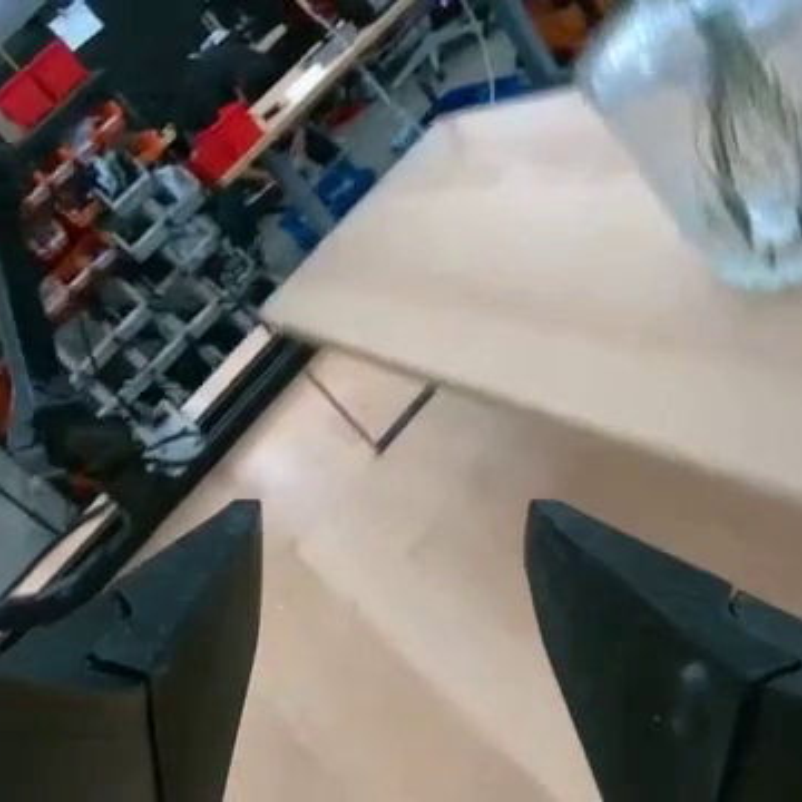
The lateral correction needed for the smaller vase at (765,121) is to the right.
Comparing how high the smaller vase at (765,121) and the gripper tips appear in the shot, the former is higher.
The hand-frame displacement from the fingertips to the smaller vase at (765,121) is 10.4 cm to the right, 5.9 cm up and 10.5 cm forward.
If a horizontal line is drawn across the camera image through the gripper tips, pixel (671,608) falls below it.
